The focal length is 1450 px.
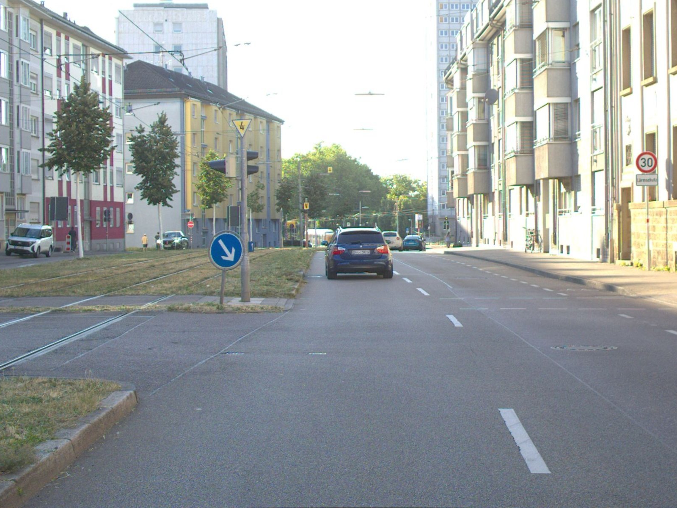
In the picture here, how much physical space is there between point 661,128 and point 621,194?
224 inches

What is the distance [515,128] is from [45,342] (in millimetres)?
58219

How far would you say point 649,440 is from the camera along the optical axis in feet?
33.4

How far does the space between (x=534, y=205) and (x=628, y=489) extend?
6071 cm

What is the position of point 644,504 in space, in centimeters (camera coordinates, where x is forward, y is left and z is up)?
(793, -168, -136)

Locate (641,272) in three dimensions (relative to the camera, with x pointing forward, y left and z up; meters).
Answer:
(38.70, -8.10, -0.49)

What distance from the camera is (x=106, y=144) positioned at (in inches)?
2394

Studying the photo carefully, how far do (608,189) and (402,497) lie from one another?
42167mm

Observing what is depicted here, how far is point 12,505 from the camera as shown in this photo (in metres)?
7.32

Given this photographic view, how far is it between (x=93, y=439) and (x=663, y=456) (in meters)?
3.75

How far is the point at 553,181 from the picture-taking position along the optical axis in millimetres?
61232

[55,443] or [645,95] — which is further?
[645,95]

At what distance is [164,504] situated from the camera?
783 centimetres

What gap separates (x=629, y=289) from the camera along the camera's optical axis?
32.1m

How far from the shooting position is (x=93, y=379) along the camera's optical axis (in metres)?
13.5

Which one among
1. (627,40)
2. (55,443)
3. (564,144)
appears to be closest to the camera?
(55,443)

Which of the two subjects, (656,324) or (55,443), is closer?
(55,443)

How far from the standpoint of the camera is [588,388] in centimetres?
1321

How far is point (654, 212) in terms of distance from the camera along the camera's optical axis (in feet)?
136

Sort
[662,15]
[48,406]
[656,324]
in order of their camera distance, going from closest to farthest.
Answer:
[48,406], [656,324], [662,15]

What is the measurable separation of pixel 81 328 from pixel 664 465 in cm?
1232

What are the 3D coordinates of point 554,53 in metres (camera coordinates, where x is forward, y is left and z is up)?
(55.50, -8.31, 7.65)

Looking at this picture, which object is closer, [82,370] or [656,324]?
[82,370]
